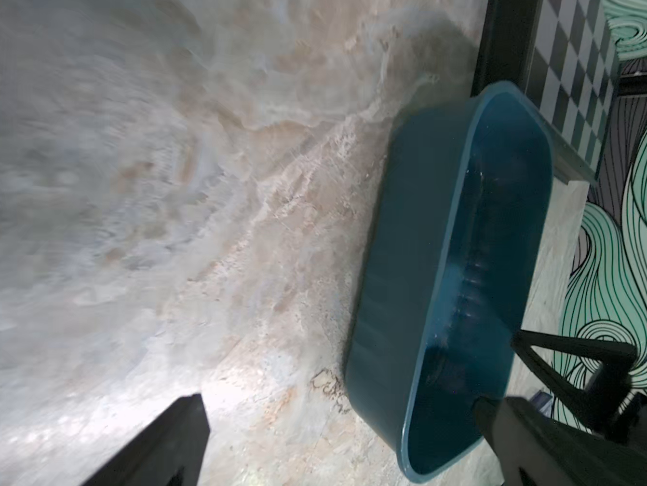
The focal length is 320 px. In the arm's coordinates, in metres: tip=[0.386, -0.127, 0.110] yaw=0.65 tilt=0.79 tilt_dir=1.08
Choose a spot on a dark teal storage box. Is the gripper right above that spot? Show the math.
Dark teal storage box: at (480, 253)
Where the gripper would land: (221, 305)
Gap right in the picture ≈ 0.241 m
Gap up in the picture ≈ -0.011 m, ignoring height (the point only appears above the landing spot because of the viewpoint)
Picture right, in the arm's axes = (cos(yaw), sin(yaw)) = (cos(0.65), sin(0.65)) = (0.796, 0.605)
Picture up, in the arm's axes = (-sin(yaw), cos(yaw)) = (-0.605, 0.796)
Move = gap right * picture right + gap up * picture up = 0.241 * (0.796, 0.605) + (-0.011) * (-0.605, 0.796) = (0.198, 0.137) m
Goal = tip + move = (0.386, -0.127) + (0.198, 0.137) = (0.584, 0.010) m
Distance to move = sqrt(0.198^2 + 0.137^2) = 0.241 m
Lined up (within 0.02 m)? 0.241 >= 0.02, so no
